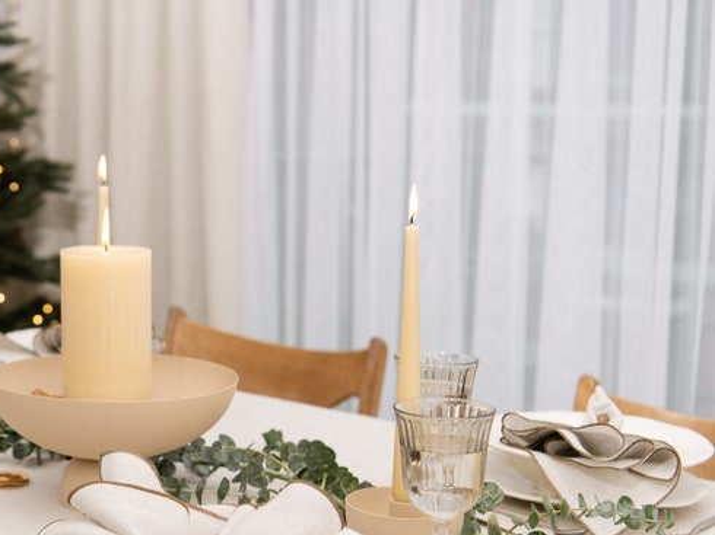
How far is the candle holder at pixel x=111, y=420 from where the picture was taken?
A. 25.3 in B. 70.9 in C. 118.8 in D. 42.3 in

B

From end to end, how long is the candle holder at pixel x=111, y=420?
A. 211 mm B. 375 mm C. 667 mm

A

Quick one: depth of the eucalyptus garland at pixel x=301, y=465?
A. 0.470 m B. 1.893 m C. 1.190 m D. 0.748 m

B

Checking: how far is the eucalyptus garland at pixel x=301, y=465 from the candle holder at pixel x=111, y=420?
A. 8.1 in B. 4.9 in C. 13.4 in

A

